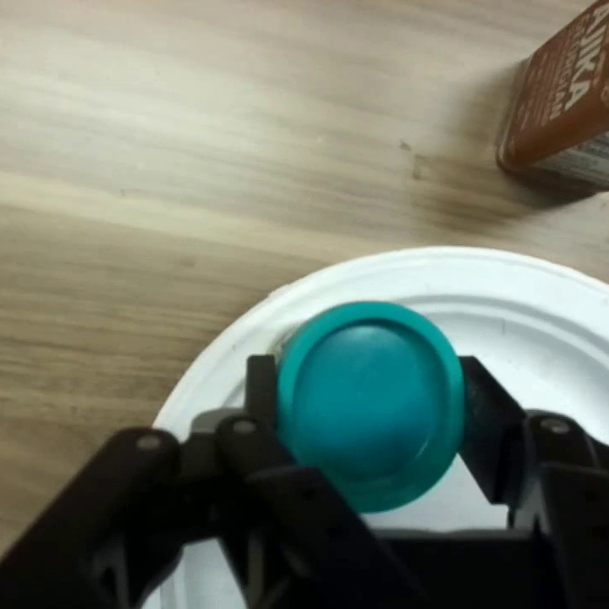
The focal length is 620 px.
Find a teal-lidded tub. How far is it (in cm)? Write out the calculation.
Location: (370, 436)
Edge pixels: (371, 301), (371, 512)
Apparent size = 512 - 301 = 211 px
Physical size ≈ 5.1 cm
Depth = focal length × physical size / apparent size = 620 × 5.1 / 211 = 15.0 cm
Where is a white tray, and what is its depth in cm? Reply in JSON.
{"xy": [603, 364], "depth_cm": 20.3}
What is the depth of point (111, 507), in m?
0.10
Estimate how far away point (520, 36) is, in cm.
22.0
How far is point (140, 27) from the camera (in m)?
0.22
